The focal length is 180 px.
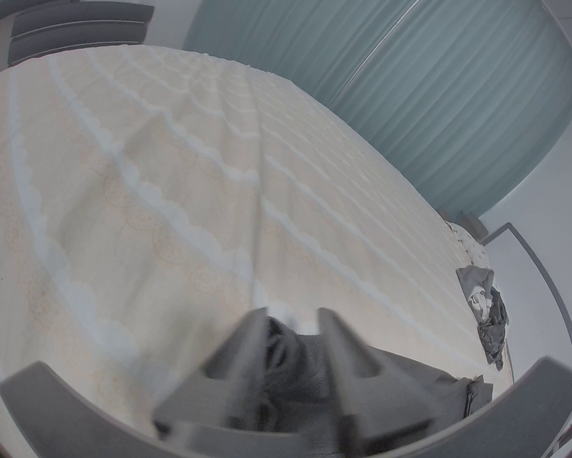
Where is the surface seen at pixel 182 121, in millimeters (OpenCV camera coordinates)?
(-121, -123, 174)

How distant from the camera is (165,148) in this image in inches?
5.54

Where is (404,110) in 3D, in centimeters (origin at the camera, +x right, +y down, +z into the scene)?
(87.7, -86.8, 103.8)

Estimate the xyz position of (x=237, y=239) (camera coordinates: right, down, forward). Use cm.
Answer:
(-3.6, 0.8, 13.3)

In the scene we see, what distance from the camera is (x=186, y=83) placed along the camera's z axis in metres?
0.237

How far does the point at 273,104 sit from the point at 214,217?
39.6 centimetres

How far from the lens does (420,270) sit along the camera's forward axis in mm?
296

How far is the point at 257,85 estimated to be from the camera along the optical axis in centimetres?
45.3

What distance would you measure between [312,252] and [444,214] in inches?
73.33

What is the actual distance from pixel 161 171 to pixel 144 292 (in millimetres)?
96

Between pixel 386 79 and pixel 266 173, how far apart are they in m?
1.457

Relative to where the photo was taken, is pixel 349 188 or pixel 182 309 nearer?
pixel 182 309

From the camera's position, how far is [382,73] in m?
0.934

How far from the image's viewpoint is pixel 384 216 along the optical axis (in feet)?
1.100

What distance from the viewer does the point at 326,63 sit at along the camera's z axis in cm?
101.0

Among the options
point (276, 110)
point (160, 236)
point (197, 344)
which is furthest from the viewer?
point (276, 110)

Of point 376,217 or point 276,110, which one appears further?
point 276,110

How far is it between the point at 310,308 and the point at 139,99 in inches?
11.79

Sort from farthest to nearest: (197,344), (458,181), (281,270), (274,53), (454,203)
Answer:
(454,203)
(458,181)
(274,53)
(281,270)
(197,344)

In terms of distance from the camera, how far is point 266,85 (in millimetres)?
514

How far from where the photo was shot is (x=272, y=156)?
23.2 centimetres

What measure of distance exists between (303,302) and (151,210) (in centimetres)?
12.8

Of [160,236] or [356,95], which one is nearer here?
[160,236]
